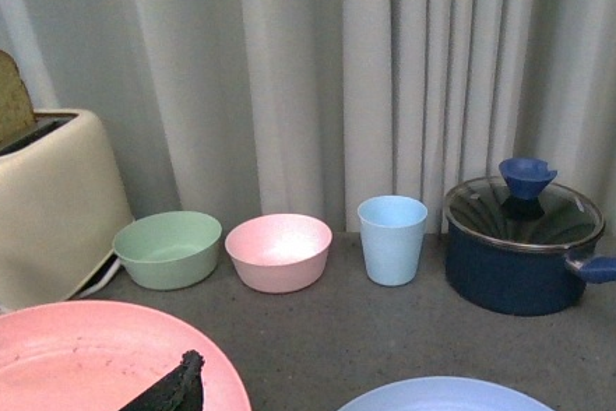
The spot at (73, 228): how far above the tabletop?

It's 7.5 cm up.

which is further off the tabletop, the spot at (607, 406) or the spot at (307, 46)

It's the spot at (307, 46).

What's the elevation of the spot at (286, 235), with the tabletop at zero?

Its height is 2.3 cm.

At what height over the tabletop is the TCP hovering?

I'd estimate 27.4 cm.

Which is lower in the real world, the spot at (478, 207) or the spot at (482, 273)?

It's the spot at (482, 273).

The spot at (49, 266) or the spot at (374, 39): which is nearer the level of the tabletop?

The spot at (49, 266) is lower.

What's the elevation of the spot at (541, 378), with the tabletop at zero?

Its height is 0.0 cm.

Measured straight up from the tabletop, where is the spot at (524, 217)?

Its height is 8.7 cm.

